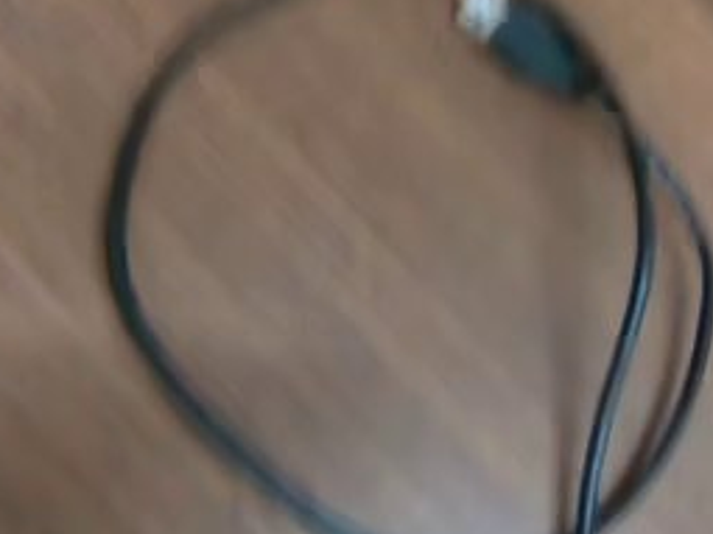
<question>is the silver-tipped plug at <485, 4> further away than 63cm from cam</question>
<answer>nope</answer>
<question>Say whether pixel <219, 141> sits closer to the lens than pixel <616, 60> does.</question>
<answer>yep</answer>
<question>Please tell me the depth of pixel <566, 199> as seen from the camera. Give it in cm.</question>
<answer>27.7cm</answer>
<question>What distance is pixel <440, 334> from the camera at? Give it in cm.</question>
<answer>25.2cm</answer>
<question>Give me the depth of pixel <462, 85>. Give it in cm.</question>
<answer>27.8cm</answer>
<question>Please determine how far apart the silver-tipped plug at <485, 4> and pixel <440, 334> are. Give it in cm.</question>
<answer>10.9cm</answer>
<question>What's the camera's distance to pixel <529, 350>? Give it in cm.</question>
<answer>25.8cm</answer>
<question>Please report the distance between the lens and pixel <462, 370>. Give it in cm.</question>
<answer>25.0cm</answer>
